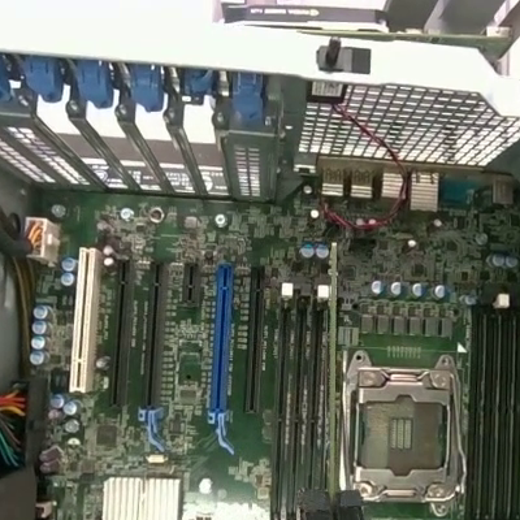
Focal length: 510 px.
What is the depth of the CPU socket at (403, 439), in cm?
32.1
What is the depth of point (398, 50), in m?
0.183
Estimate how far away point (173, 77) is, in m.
0.208
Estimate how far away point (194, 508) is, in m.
0.313
